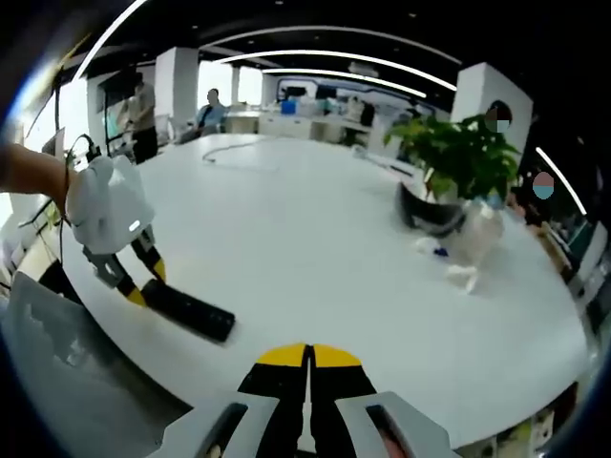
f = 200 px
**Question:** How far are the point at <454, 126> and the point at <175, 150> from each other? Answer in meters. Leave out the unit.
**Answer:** 1.188

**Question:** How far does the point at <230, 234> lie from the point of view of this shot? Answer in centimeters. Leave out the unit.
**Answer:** 33.4

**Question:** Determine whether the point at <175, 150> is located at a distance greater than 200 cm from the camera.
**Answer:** No

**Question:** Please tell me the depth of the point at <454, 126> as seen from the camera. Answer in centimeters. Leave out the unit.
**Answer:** 31.1

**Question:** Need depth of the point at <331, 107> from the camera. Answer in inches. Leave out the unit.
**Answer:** 122.4

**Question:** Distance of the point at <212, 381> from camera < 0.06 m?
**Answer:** No

